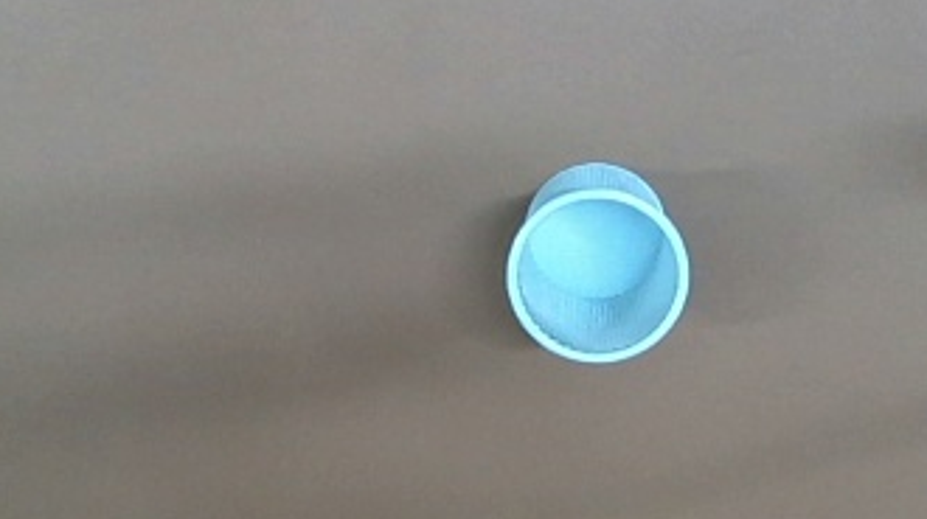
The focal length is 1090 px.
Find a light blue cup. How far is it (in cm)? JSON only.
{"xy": [599, 265], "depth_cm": 63.0}
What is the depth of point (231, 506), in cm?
68.5
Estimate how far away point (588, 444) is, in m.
0.664
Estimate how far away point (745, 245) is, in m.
0.633
